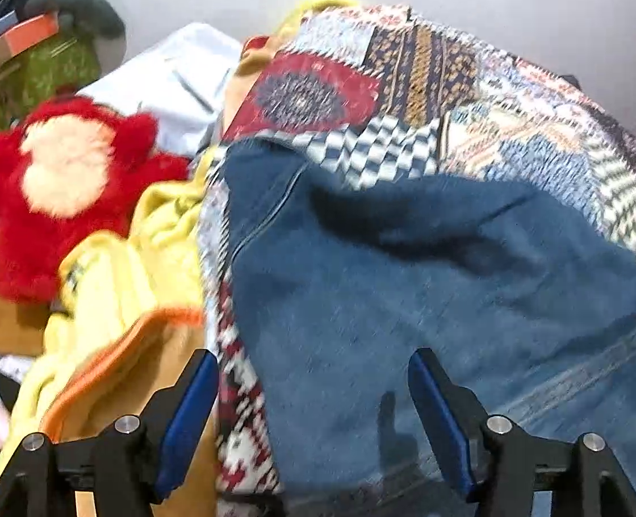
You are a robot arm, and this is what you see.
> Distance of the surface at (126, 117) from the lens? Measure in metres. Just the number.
0.372
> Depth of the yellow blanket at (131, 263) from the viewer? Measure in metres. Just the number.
0.212
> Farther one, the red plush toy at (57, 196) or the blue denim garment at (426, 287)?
red plush toy
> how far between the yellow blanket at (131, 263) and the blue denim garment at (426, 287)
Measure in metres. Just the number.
0.186
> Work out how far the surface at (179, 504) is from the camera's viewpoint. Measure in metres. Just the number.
0.118
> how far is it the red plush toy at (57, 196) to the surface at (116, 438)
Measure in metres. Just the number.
0.306
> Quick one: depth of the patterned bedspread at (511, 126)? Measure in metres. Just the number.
0.319
